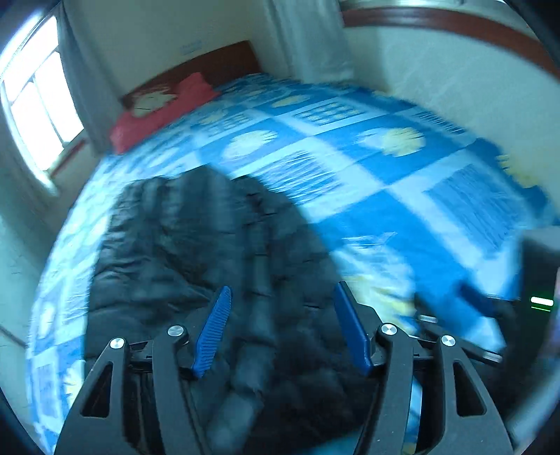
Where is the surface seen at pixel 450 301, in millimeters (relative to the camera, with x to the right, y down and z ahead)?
(168, 67, 160)

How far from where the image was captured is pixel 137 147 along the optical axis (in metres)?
0.945

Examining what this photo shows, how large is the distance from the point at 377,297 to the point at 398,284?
27mm

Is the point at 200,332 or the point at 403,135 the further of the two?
the point at 403,135

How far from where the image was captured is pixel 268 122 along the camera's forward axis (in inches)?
21.80

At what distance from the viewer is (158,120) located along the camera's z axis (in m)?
1.063

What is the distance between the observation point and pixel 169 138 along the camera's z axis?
0.777 meters

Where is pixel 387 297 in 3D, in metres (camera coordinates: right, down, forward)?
(0.102, 0.062, 0.187)

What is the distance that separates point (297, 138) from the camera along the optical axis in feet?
1.444

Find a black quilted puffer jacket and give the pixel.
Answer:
(196, 252)

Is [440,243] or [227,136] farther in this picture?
[227,136]

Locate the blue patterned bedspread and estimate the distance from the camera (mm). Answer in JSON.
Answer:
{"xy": [368, 196], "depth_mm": 277}

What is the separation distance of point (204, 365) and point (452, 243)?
267 millimetres

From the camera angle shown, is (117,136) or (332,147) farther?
(117,136)

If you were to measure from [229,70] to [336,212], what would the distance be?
174.4cm

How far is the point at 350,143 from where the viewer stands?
37.6 cm

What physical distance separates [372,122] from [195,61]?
5.346ft

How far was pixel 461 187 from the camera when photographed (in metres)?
0.241

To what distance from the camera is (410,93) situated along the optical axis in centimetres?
47.0
